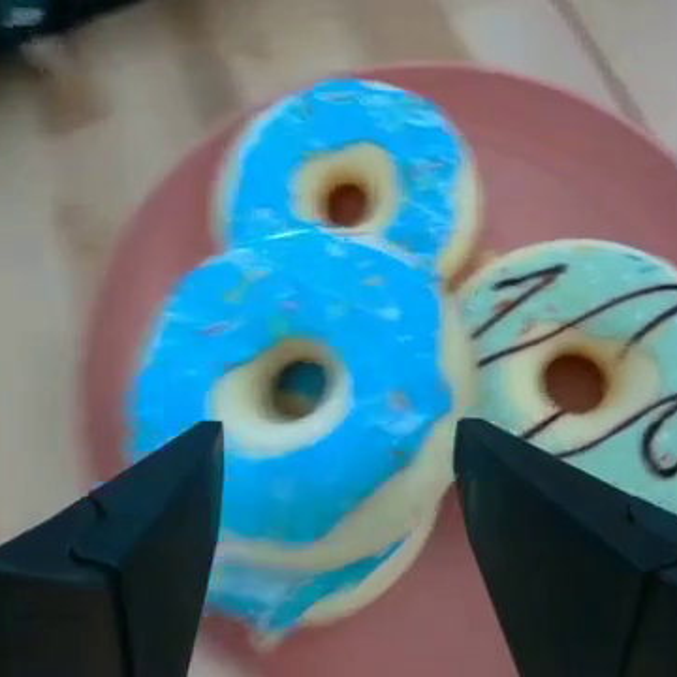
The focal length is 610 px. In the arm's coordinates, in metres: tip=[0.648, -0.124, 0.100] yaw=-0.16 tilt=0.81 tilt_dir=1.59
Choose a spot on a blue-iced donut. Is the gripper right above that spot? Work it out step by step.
Blue-iced donut: at (348, 162)
Going straight down, the gripper lands at: (349, 462)
Offset right in the image ~ 0.002 m
Offset up in the image ~ 0.096 m
Image right, in the arm's axes = (cos(yaw), sin(yaw)) = (cos(-0.16), sin(-0.16)) = (0.987, -0.159)
Image up, in the arm's axes = (-sin(yaw), cos(yaw)) = (0.159, 0.987)
Move = offset right * image right + offset up * image up = 0.002 * (0.987, -0.159) + 0.096 * (0.159, 0.987) = (0.017, 0.094) m
Goal = tip + move = (0.648, -0.124) + (0.017, 0.094) = (0.665, -0.030) m
Length of the move = sqrt(0.017**2 + 0.094**2) = 0.096 m
Lined up (within 0.02 m)? 0.096 >= 0.02, so no
